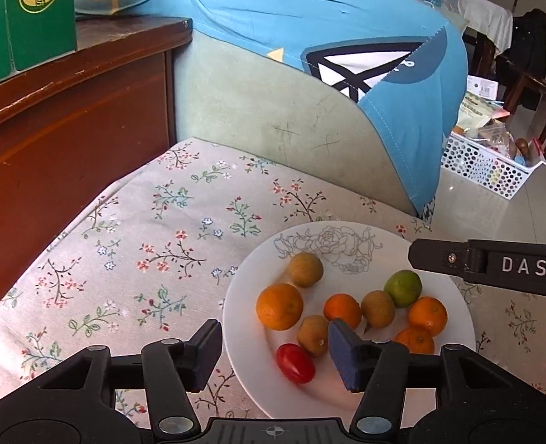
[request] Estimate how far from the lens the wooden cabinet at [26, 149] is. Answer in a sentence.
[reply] That's 226 mm.
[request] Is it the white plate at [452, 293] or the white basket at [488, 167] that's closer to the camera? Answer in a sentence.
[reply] The white plate sits closer.
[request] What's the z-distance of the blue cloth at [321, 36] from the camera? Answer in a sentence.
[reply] Its depth is about 286 mm.
